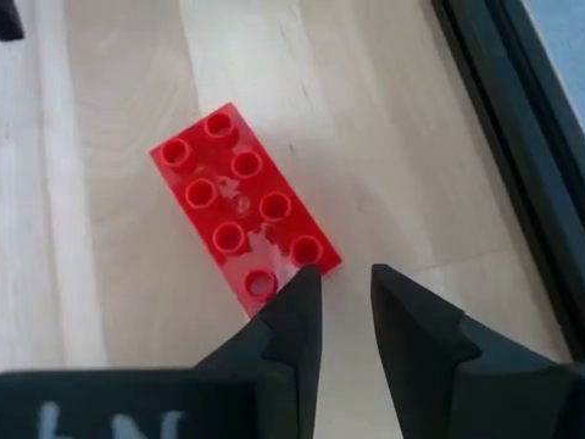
Say how much deeper the spot at pixel [45, 42] sits than the spot at pixel [433, 409]. Give it in cm.

around 9.9 centimetres

How far is the spot at pixel [307, 140] from the spot at pixel [433, 409] in cm?

around 10.4 centimetres

Which has the lower depth value, the spot at pixel [434, 164] or the spot at pixel [390, 353]?

the spot at pixel [390, 353]

the depth at the spot at pixel [307, 140] in cm?

around 15.0 centimetres

